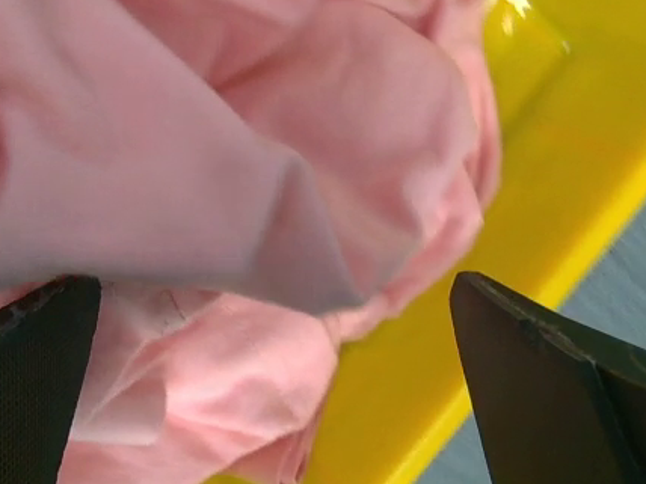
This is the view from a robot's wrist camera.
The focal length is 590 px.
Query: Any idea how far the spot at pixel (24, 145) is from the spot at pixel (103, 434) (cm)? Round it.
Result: 9 centimeters.
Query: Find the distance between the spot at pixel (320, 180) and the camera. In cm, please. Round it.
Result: 16 centimeters.
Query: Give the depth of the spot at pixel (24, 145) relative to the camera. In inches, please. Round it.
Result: 4 inches.
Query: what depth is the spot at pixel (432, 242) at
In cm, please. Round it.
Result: 19 centimeters.
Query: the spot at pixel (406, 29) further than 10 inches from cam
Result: No.
